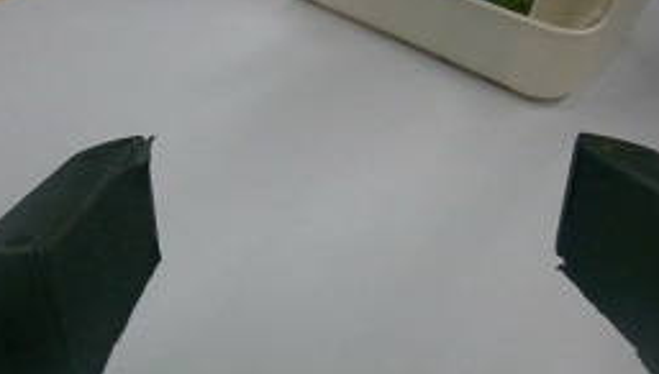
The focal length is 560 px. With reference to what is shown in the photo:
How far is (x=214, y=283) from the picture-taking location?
8.83 inches

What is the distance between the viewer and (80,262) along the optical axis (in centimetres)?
7.6

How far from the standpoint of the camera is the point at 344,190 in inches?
10.50

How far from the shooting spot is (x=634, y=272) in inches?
3.45

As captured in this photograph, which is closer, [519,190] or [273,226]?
[273,226]

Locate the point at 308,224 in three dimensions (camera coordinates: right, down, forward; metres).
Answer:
(-0.009, 0.017, 0.250)

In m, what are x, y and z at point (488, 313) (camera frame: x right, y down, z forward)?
(0.063, 0.051, 0.221)

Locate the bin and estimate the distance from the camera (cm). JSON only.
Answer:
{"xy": [496, 8], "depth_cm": 29.8}

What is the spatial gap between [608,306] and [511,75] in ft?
0.808

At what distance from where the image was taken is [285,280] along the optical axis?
0.745 ft

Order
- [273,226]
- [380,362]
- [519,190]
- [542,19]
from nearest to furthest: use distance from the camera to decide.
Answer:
1. [380,362]
2. [273,226]
3. [519,190]
4. [542,19]

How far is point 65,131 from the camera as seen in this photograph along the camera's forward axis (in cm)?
28.6

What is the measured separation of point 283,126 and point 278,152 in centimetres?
2.2

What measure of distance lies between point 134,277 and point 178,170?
0.183m

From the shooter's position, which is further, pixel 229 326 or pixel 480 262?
pixel 480 262

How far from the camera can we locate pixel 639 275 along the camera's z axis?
0.285 ft

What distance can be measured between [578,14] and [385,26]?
0.396ft

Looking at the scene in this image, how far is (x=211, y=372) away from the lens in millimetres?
196
